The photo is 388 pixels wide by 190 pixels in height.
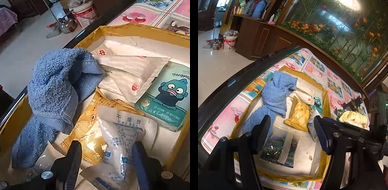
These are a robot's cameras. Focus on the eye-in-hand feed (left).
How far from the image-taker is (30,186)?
0.219 ft

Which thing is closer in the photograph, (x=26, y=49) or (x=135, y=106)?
(x=135, y=106)

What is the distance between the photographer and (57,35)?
2091 millimetres

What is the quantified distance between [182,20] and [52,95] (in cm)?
25.3

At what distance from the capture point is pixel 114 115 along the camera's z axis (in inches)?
5.90

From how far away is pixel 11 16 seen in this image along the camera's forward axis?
9.057ft

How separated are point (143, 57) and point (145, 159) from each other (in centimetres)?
11.9

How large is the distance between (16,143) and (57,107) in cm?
9.4

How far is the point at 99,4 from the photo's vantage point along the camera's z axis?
152.9cm

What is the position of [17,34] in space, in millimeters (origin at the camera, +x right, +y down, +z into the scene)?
(-1721, -1343, 3039)

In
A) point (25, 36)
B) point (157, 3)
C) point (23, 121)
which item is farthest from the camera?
point (25, 36)

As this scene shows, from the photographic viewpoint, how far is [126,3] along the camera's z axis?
332mm

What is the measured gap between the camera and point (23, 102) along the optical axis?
8.20 inches

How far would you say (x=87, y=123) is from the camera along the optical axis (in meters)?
0.161

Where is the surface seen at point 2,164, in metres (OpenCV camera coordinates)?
(-0.143, 0.102, 0.196)

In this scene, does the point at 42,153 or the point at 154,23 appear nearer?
the point at 42,153

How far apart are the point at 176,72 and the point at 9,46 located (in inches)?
132.92

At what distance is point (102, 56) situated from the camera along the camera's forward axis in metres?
0.199

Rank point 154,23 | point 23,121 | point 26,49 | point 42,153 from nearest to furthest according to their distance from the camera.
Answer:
point 42,153 < point 23,121 < point 154,23 < point 26,49

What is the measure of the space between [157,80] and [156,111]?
0.038 meters

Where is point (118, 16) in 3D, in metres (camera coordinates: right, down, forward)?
(0.047, -0.169, 0.310)

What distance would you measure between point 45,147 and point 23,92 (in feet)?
0.473

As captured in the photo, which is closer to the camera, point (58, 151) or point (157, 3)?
point (58, 151)
